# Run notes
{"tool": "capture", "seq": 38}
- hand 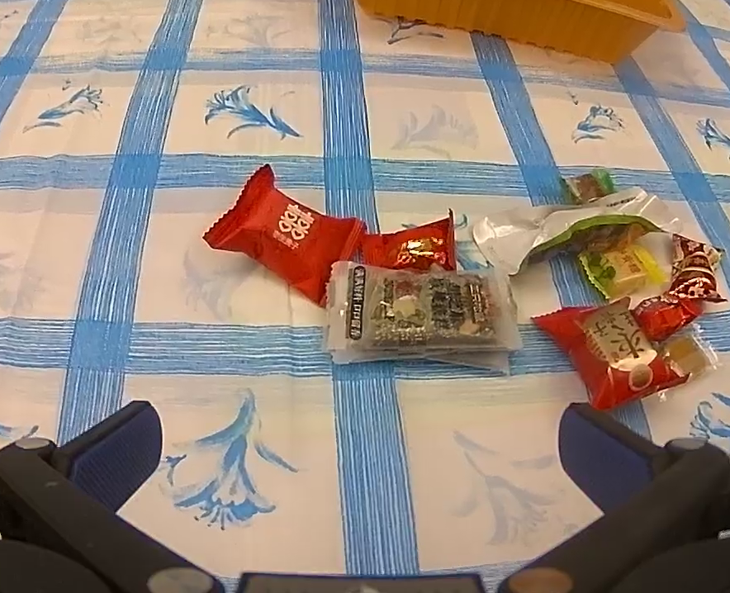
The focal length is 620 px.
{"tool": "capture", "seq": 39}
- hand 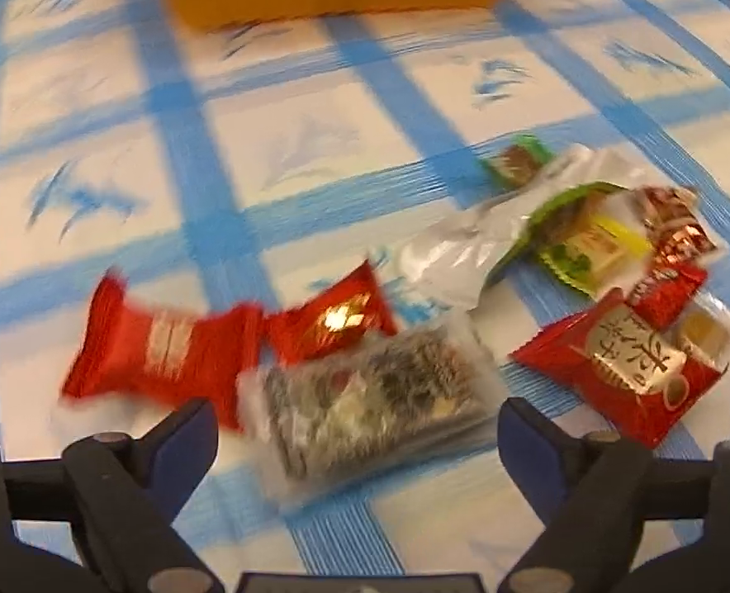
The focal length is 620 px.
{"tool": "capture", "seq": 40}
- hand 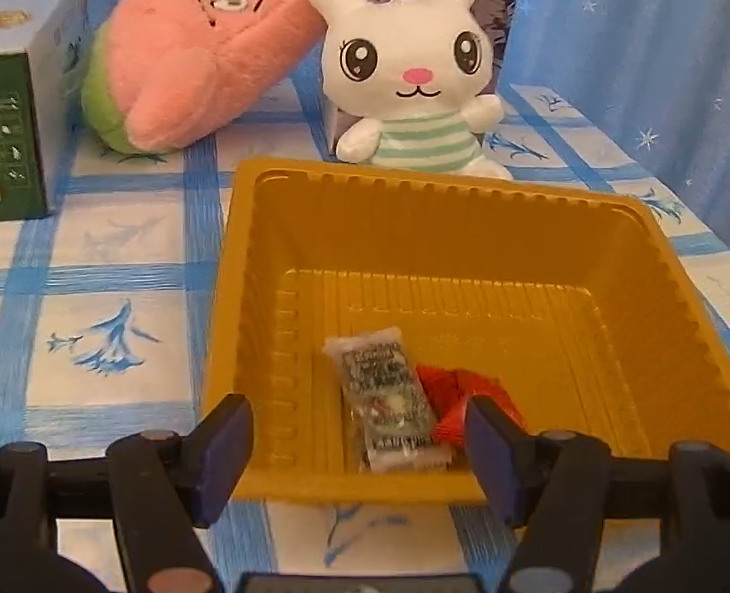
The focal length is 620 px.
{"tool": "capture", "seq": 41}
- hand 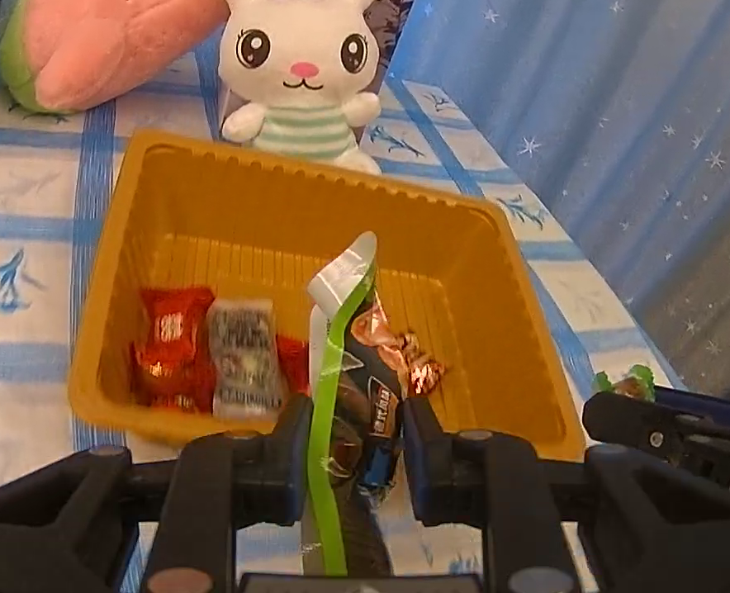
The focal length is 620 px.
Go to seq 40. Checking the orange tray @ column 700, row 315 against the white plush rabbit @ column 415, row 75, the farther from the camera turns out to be the white plush rabbit.
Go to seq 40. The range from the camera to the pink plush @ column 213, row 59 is 17 inches.
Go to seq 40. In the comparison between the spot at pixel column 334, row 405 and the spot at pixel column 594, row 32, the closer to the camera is the spot at pixel column 334, row 405.
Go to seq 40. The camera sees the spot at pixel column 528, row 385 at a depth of 14 inches.
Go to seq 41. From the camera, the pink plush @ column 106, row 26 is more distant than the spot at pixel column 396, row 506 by 3 inches.
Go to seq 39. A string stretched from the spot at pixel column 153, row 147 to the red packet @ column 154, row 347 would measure 5 inches.
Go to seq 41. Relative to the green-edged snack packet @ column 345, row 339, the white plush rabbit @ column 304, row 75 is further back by 10 inches.
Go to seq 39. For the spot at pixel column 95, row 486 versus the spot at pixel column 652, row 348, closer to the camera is the spot at pixel column 95, row 486.
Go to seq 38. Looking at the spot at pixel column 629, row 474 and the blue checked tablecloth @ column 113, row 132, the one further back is the blue checked tablecloth @ column 113, row 132.
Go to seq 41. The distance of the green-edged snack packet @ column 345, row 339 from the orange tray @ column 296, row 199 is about 11 inches.
